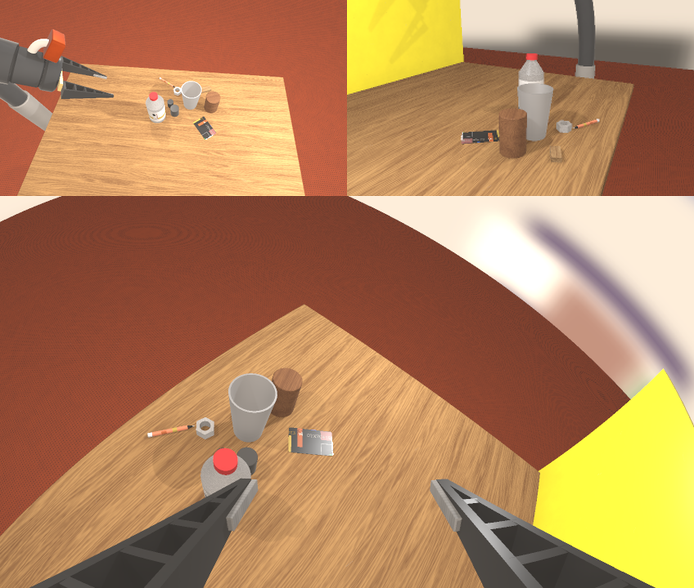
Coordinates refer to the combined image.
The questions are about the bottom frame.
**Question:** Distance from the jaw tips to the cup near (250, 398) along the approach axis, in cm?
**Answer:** 41.5 centimeters

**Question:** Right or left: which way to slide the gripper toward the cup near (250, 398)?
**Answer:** left

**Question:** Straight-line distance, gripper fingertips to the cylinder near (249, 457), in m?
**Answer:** 0.395 meters

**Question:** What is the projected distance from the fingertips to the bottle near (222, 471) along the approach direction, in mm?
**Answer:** 205 millimeters

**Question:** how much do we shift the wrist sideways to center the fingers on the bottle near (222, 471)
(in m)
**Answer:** 0.140 meters left

